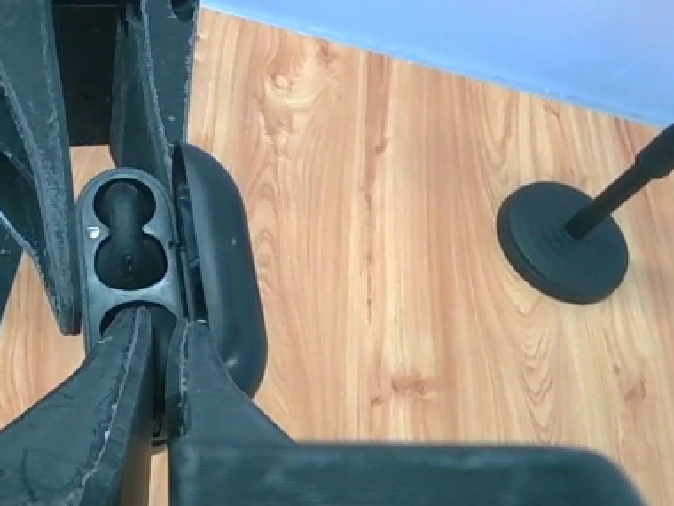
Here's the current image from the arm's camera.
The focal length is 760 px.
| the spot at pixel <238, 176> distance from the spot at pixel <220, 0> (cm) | 24.5 |
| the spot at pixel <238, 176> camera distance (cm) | 59.0 |
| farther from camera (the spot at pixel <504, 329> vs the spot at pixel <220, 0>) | spot at pixel <220, 0> |
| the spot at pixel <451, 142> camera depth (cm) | 68.8 |
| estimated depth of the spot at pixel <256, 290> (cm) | 16.1 |
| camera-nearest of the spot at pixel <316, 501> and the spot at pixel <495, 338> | spot at pixel <316, 501> |
